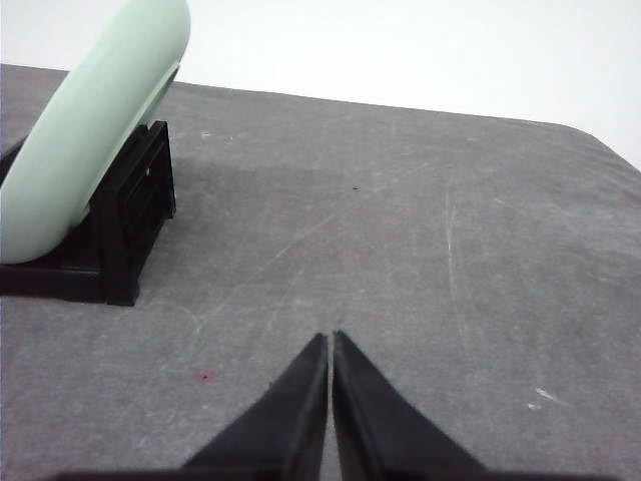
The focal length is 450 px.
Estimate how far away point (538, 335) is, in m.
0.303
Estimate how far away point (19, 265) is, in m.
0.269
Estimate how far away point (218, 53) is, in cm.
64.9
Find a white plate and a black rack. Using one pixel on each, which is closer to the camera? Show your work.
White plate: at (110, 94), depth ≈ 20.5 cm
Black rack: at (96, 265), depth ≈ 27.4 cm
Comparison: 20.5 < 27.4
Closer: white plate
